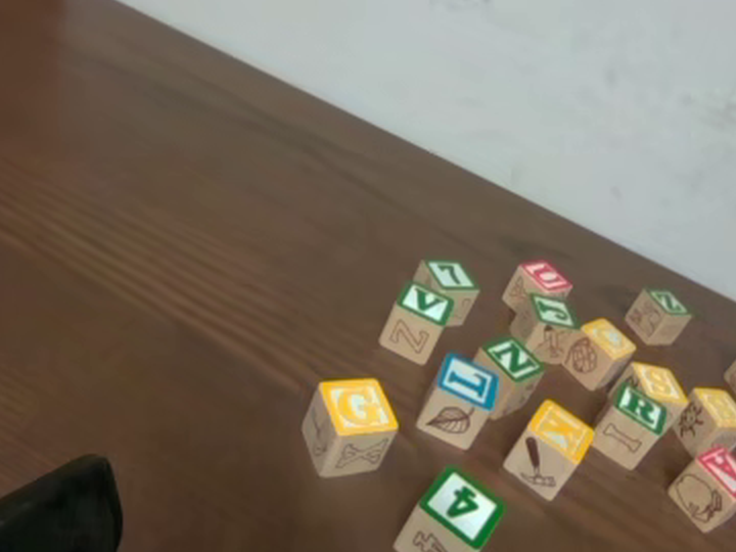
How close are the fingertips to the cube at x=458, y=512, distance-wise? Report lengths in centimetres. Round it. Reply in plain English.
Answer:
Distance is 19 cm.
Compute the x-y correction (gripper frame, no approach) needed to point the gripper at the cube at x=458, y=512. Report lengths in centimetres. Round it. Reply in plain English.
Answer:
Go 1 cm to the right and 14 cm down.
